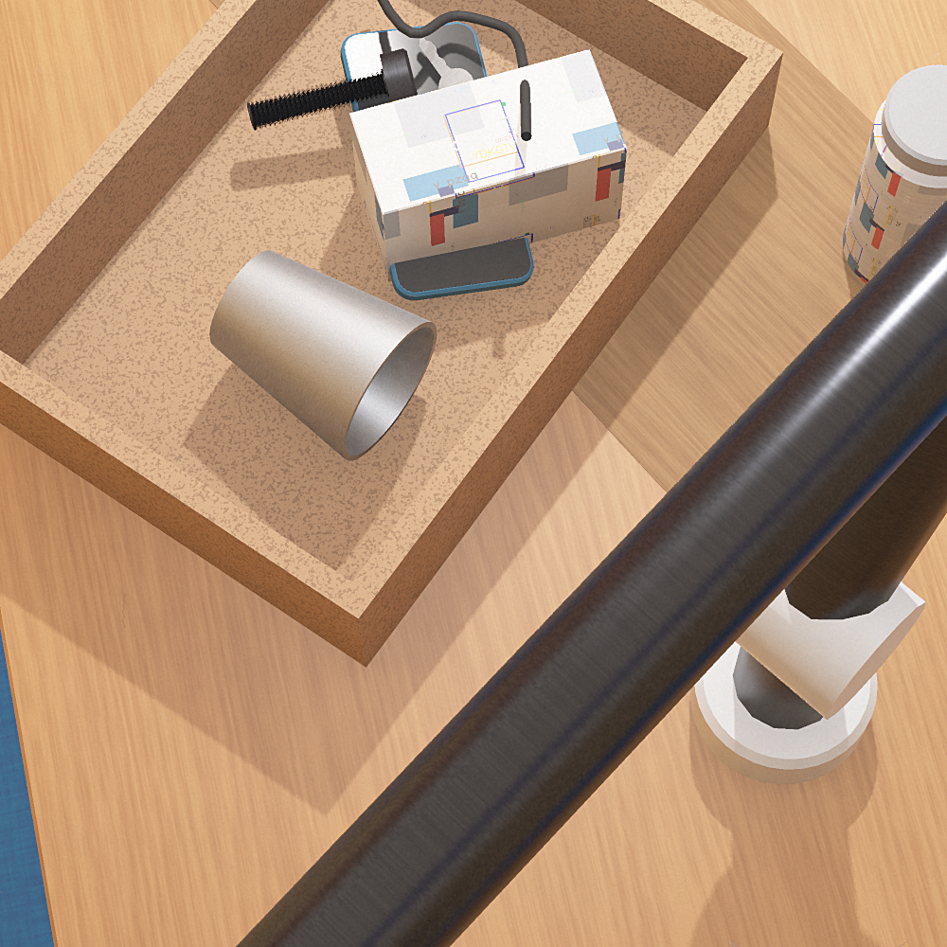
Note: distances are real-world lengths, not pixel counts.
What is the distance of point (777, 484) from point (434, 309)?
50.4 cm

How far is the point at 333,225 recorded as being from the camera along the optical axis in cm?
131.1

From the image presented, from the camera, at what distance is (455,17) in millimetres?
1314

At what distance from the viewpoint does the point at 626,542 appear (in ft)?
2.700

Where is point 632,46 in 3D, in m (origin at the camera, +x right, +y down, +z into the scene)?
(0.087, -0.234, 1.328)

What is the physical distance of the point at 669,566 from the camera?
807 millimetres

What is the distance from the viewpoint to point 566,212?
4.217 ft

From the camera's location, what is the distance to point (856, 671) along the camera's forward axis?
3.419ft

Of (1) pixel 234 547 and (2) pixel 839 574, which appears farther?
(1) pixel 234 547

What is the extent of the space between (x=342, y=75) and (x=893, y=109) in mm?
329

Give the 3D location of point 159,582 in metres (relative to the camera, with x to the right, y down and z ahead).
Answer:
(-0.160, 0.056, 1.237)

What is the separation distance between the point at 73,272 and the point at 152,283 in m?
0.047

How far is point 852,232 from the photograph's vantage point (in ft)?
4.171

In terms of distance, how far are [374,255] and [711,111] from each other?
0.644 feet

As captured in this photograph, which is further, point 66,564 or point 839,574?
point 66,564

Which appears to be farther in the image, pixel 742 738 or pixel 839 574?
pixel 742 738

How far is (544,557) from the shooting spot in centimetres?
124.0

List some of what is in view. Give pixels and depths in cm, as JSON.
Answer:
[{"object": "box", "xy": [483, 166], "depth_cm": 123.7}, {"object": "cup", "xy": [323, 348], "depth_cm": 119.8}]
